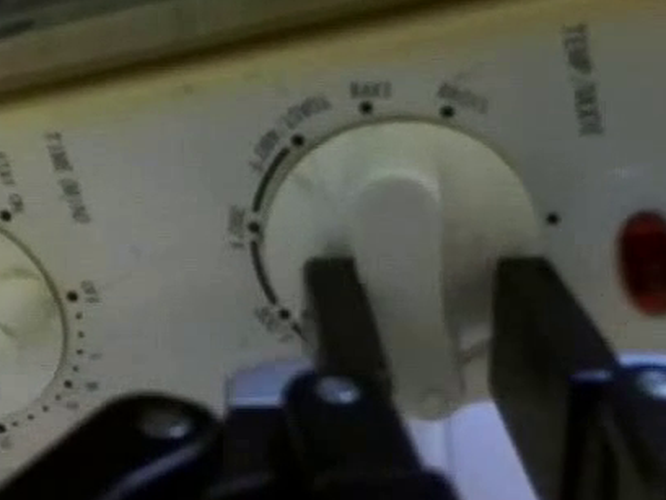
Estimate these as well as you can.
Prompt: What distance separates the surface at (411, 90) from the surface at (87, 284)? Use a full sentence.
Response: A string stretched from the surface at (411, 90) to the surface at (87, 284) would measure 2 inches.

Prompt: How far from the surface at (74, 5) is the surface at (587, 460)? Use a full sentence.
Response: From the surface at (587, 460) to the surface at (74, 5) it is 4 inches.

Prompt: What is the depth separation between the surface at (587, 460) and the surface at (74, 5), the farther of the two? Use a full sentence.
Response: Measured from the camera, the surface at (74, 5) sits behind the surface at (587, 460) by 1 inch.

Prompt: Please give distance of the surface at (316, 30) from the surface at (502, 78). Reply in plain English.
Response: Straight-line distance, the surface at (316, 30) to the surface at (502, 78): 1 inch.

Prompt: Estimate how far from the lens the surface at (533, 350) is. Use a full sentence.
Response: The camera sees the surface at (533, 350) at a depth of 6 inches.

